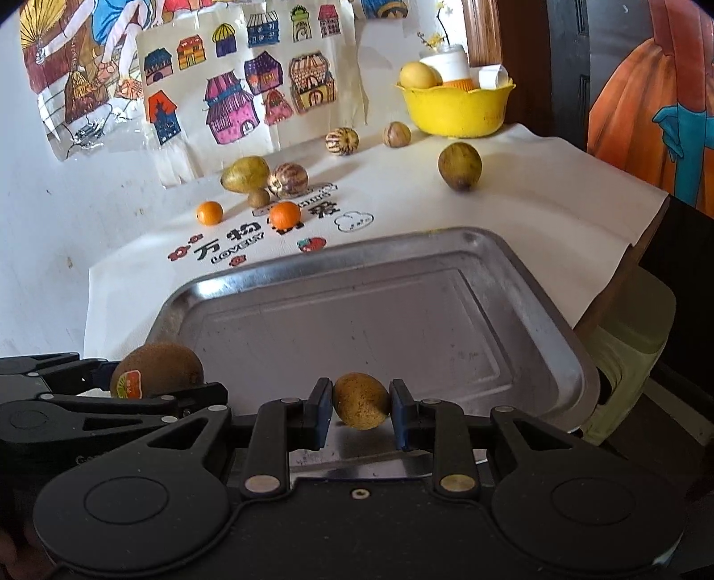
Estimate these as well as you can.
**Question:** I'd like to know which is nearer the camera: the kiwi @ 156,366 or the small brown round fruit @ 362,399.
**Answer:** small brown round fruit

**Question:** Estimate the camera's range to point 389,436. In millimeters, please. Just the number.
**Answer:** 170

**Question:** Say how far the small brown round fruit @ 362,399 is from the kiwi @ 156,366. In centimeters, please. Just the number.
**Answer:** 11.7

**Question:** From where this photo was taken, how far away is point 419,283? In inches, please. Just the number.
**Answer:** 10.0

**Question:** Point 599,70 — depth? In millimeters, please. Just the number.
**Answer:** 436

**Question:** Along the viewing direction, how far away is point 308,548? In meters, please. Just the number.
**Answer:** 0.041

